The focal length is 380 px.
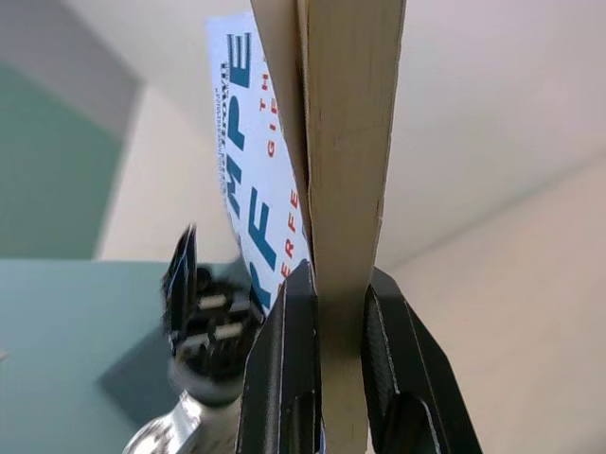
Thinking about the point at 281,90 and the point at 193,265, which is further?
the point at 193,265

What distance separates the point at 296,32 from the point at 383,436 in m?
0.073

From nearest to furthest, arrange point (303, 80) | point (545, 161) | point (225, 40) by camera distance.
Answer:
1. point (303, 80)
2. point (225, 40)
3. point (545, 161)

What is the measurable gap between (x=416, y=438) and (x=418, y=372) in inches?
0.44

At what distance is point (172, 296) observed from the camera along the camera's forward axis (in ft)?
0.833

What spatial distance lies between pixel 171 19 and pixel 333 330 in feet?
3.101

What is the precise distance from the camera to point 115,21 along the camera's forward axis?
2.995 feet

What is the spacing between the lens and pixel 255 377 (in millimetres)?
65

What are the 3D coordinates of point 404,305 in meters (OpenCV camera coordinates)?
(0.022, 0.018, 0.081)

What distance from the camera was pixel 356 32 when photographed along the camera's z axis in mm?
61

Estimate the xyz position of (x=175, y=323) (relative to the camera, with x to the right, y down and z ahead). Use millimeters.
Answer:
(-86, 69, 260)

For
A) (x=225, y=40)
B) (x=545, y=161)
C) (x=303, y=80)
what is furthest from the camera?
(x=545, y=161)

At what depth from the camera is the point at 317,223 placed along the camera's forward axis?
0.073 meters

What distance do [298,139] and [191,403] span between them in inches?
10.64

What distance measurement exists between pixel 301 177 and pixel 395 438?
0.050 metres

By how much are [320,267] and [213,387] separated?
0.746 feet

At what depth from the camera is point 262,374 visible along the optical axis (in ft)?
0.214

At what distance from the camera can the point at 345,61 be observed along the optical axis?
6.2cm

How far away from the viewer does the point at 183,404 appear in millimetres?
290

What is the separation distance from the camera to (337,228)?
0.241ft

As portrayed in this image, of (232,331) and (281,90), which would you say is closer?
(281,90)

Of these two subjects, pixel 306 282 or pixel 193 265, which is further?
pixel 193 265

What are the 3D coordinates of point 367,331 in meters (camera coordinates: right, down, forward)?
(0.014, 0.023, 0.081)
